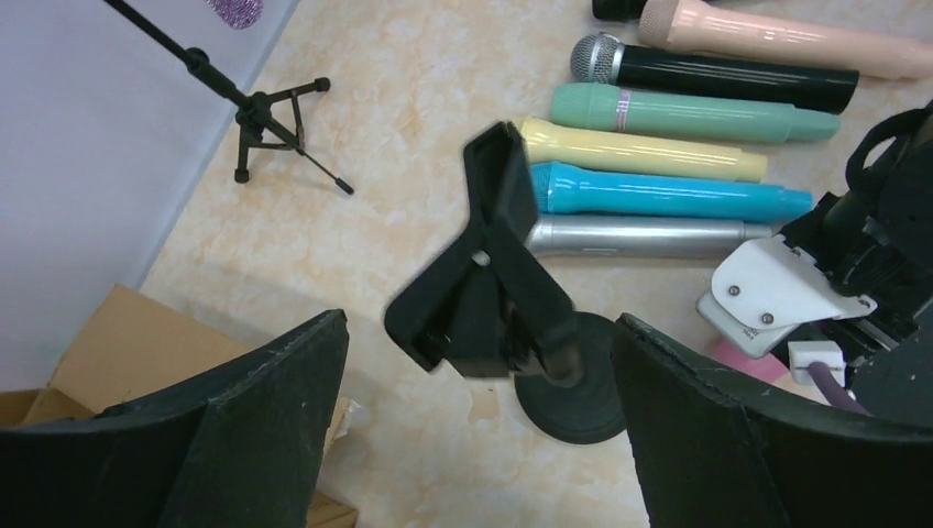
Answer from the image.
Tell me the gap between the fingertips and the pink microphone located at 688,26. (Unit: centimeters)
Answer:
around 40.2 centimeters
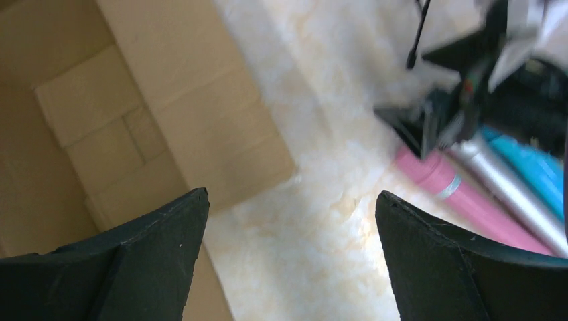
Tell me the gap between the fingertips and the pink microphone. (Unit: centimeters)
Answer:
around 23.5 centimeters
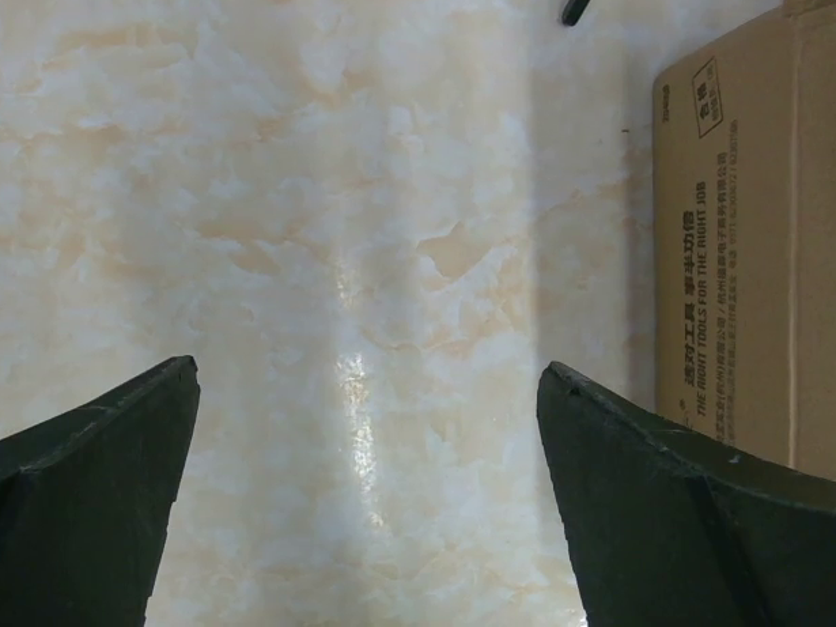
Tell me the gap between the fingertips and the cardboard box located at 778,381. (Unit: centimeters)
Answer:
around 19.0 centimeters
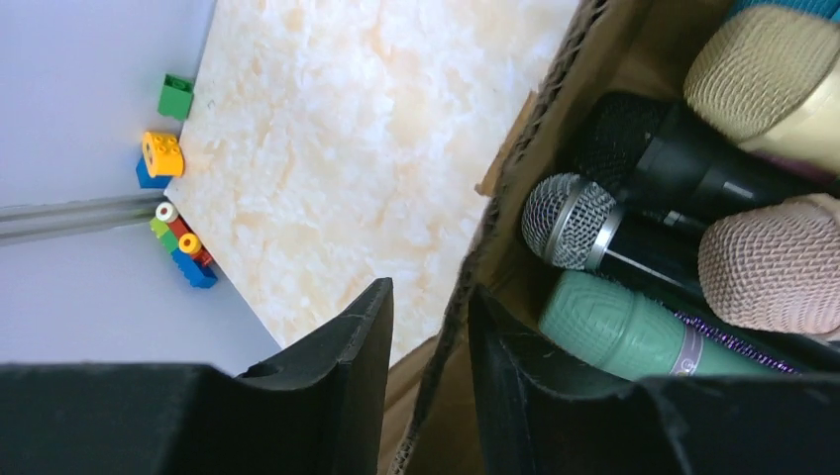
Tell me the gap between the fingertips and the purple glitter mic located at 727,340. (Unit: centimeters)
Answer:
around 14.5 centimeters
